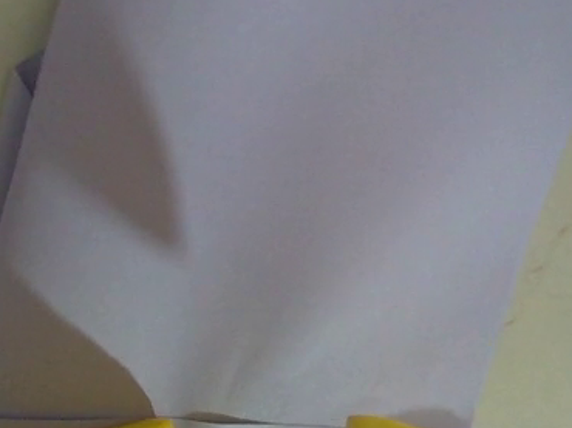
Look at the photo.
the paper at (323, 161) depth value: 96 mm
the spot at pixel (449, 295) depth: 115 mm
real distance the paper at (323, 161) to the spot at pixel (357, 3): 25 mm
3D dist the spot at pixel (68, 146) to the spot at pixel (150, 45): 17 mm
